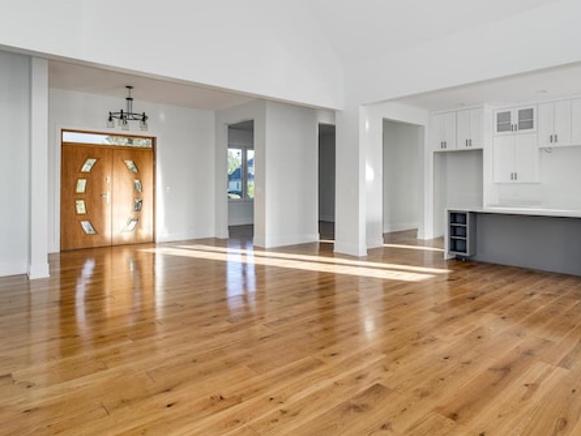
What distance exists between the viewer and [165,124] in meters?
8.12

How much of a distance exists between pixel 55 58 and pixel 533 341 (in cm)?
497

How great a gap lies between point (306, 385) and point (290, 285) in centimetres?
230

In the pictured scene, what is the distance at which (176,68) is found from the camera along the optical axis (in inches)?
181

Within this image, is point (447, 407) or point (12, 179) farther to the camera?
point (12, 179)

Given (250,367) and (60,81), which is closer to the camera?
(250,367)

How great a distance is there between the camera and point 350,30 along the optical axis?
5.73 m

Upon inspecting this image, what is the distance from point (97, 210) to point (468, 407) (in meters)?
7.25

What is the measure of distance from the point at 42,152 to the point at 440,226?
7.43 metres

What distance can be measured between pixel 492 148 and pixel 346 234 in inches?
134

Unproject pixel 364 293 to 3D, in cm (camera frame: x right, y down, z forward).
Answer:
(81, 79, 433)

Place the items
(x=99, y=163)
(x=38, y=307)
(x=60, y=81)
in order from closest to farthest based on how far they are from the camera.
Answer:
(x=38, y=307), (x=60, y=81), (x=99, y=163)

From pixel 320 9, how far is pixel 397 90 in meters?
1.70

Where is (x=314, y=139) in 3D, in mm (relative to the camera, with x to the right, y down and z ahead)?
(506, -1674, 8140)

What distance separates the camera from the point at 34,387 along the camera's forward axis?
2504 millimetres

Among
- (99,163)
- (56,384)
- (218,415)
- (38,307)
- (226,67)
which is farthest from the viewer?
(99,163)

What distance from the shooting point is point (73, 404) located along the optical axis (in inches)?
90.6

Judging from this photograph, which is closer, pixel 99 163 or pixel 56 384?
pixel 56 384

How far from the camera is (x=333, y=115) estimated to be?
8365 mm

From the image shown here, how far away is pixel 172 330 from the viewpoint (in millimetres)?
3362

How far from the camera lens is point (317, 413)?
2.14 meters

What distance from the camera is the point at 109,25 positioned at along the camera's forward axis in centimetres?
408

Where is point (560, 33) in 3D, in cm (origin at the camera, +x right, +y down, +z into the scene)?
(288, -197, 388)
